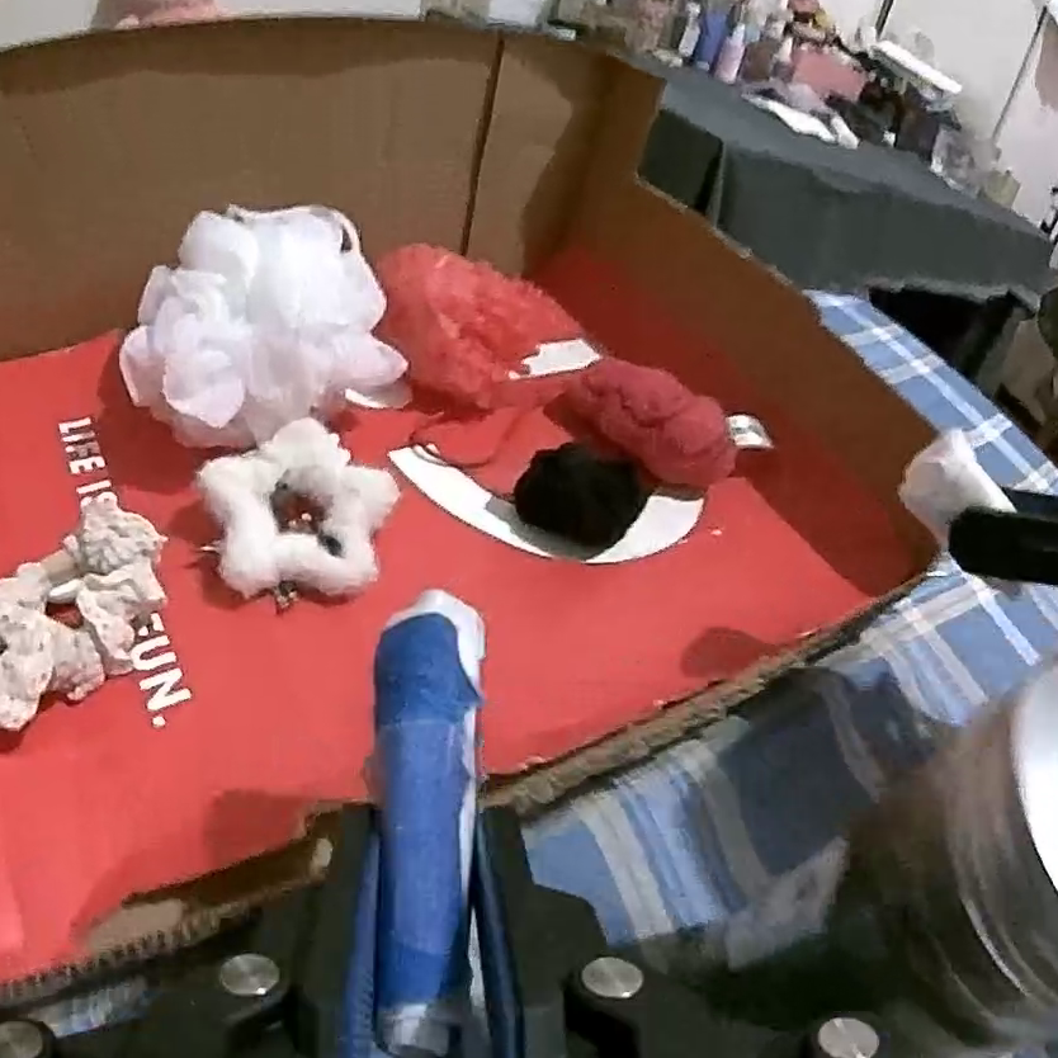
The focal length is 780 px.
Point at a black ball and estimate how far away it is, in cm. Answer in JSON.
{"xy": [576, 500], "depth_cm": 25.0}
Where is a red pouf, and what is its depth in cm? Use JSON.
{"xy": [467, 325], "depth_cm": 27.7}
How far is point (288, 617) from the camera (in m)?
0.23
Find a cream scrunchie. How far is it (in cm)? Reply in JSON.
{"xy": [31, 628], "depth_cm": 17.4}
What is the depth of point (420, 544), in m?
0.25
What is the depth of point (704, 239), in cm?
30.5
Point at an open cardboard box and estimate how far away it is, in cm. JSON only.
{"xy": [194, 94], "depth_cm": 23.7}
